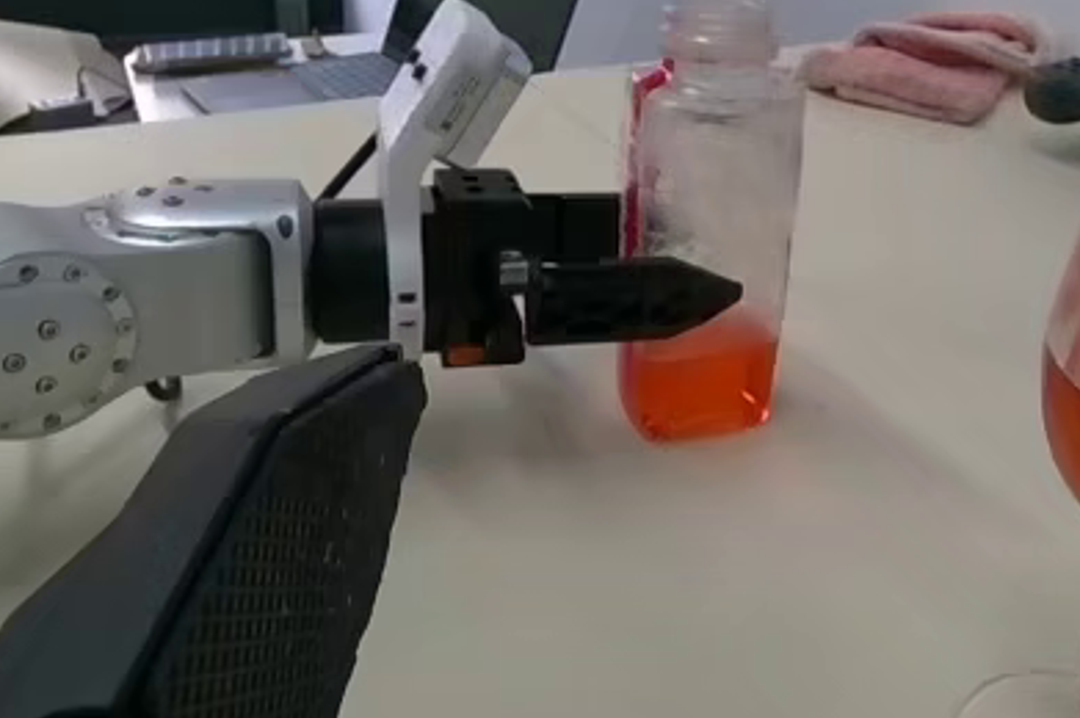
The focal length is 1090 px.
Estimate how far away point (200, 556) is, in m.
0.064
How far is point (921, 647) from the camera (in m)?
0.314
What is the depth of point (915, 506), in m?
0.372
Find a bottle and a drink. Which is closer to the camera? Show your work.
Bottle: pixel (716, 125), depth ~ 35.2 cm
Drink: pixel (705, 385), depth ~ 40.0 cm
Compare the depths: 35.2 < 40.0
Answer: bottle
